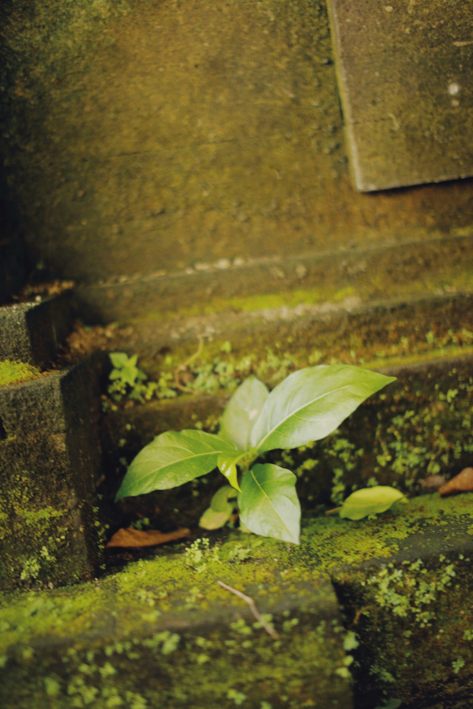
The thin twig located at column 252, row 610 — depth, in centimetres? Leave out the unit.
Answer:
27
How far is the point at column 108, row 346 from me, looking through this camera, in centimetres? Leave out the unit.
Answer:
40
What is the depth value of the large green leaf located at column 313, row 404, in centimetres? Leave out the unit.
Answer:
32
Which object lies further away from the lens, the pale yellow-green leaf located at column 369, row 501 or the point at column 269, row 348?
Answer:
point at column 269, row 348
